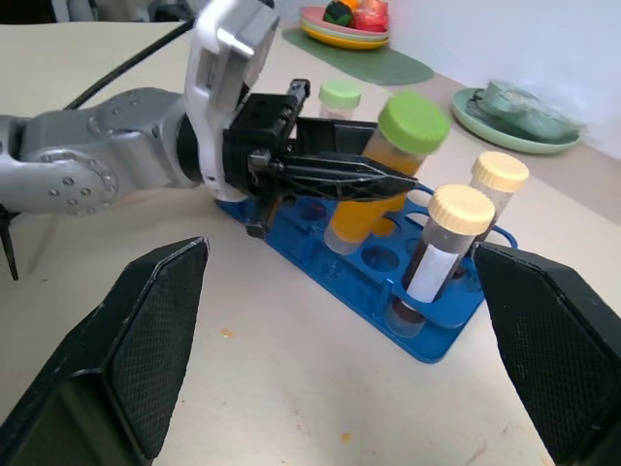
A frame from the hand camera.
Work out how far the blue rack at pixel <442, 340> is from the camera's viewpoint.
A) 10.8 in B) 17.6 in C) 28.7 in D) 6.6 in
A) 10.8 in
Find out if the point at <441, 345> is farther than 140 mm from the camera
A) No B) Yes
B) Yes
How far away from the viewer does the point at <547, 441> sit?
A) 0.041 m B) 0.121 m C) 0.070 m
C) 0.070 m
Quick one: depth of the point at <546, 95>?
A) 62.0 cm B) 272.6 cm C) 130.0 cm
A) 62.0 cm
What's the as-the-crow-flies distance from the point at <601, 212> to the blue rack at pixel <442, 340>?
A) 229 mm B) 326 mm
B) 326 mm
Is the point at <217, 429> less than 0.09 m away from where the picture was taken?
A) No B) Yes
A) No
